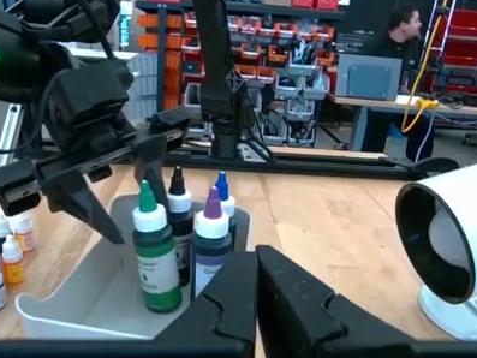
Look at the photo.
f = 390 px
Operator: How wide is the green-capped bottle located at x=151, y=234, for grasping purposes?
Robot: 32 millimetres
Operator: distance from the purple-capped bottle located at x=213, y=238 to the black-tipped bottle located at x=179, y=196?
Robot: 59 millimetres
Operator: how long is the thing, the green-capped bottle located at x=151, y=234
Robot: 118 millimetres
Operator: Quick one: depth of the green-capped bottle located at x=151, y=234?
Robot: 318 millimetres
